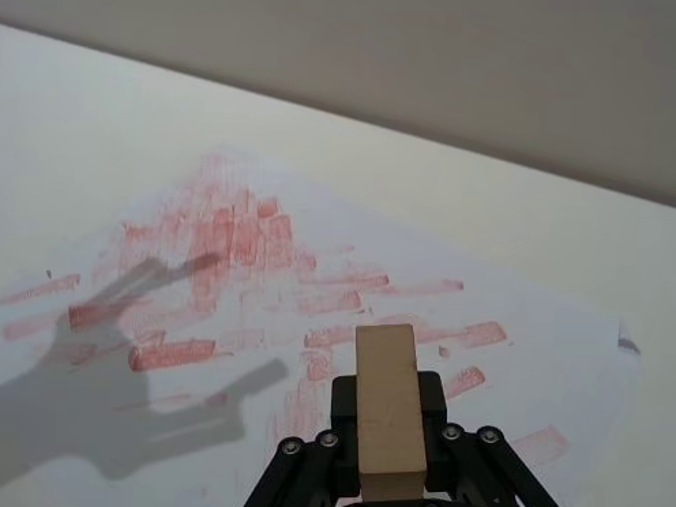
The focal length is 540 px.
Ranking point (461, 251) and point (101, 22) by distance from the camera, which comes out farther?
Options: point (101, 22) | point (461, 251)
=> point (101, 22)
How far does point (364, 270) lie from the point of view of this shot?
Options: 29.5 cm | 53.5 cm
=> 29.5 cm
Is it point (310, 359) or point (18, 305) that's farther from the camera?
Options: point (310, 359) | point (18, 305)
=> point (18, 305)
How far is point (643, 295) from me, looking through this camera?
Options: 57.6 cm | 26.5 cm
=> 26.5 cm
From this vantage point, how far off is point (218, 316)?
Options: 28.2 cm | 13.0 cm
=> 28.2 cm
